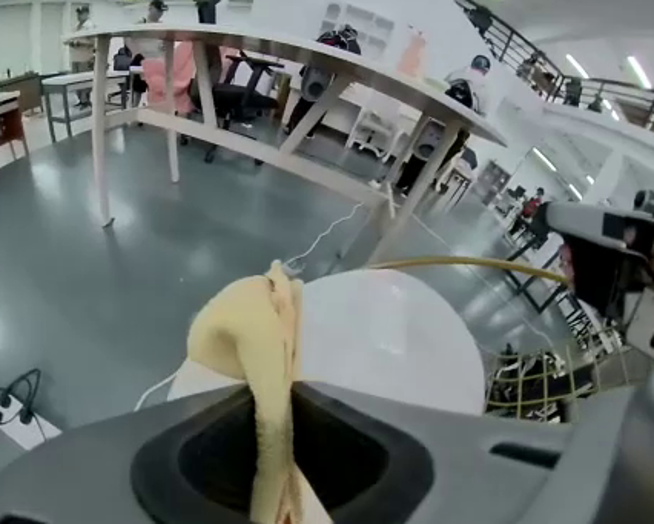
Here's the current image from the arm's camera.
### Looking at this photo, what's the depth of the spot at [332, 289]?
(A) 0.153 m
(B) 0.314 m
B

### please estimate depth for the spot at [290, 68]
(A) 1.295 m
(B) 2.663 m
B

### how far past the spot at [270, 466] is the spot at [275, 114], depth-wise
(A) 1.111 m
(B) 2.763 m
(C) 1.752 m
B

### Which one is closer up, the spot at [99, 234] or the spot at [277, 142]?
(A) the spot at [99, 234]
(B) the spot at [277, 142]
A

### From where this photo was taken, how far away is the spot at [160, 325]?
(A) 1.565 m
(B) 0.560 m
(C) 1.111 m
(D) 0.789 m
B

